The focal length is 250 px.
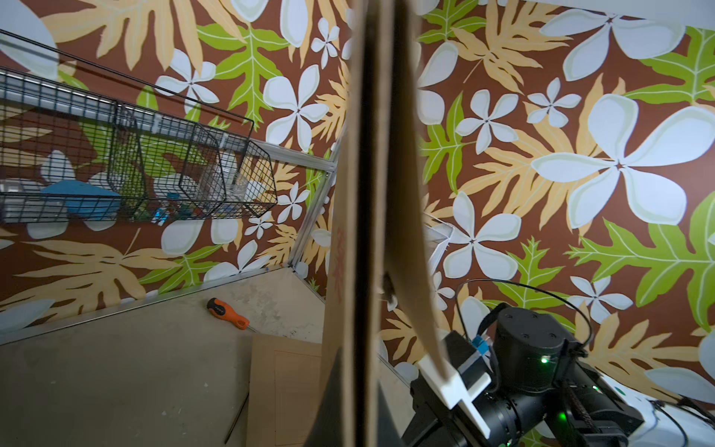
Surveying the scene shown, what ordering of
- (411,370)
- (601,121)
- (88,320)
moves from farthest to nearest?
(411,370) → (601,121) → (88,320)

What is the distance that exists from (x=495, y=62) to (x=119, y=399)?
989 millimetres

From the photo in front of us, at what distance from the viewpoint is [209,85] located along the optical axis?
472 mm

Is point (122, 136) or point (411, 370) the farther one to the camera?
point (411, 370)

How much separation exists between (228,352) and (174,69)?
52.9 cm

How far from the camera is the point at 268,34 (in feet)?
1.662

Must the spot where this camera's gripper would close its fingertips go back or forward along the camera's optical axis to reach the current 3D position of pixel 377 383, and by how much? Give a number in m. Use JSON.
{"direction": "back", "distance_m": 0.021}

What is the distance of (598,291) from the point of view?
535 millimetres

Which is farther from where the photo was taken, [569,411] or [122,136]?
[122,136]

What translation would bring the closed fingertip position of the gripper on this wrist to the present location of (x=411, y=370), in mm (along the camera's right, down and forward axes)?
(174, 385, 679)

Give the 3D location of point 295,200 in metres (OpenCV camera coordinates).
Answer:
(-0.201, -0.061, 0.849)

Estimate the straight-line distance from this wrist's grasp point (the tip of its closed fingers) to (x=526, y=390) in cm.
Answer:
26.3

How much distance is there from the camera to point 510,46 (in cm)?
59.9

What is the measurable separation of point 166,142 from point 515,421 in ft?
2.118

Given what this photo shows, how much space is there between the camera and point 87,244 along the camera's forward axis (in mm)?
457

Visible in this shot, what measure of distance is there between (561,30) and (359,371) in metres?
0.782

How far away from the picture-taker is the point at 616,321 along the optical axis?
52.3cm

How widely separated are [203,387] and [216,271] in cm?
32.0

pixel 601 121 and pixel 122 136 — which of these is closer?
pixel 122 136

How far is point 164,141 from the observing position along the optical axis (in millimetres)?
462

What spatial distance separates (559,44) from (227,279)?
39.78 inches

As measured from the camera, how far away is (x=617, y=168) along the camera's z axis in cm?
51.1

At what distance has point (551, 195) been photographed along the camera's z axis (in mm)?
570

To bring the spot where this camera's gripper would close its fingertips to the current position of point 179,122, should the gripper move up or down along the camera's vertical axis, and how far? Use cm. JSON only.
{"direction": "up", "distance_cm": 21.0}

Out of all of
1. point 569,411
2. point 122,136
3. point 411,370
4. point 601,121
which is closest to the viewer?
point 569,411

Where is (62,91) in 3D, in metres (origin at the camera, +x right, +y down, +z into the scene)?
(-0.377, -0.154, 0.321)

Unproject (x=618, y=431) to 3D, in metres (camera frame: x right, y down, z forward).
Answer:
(0.259, 0.195, 0.245)
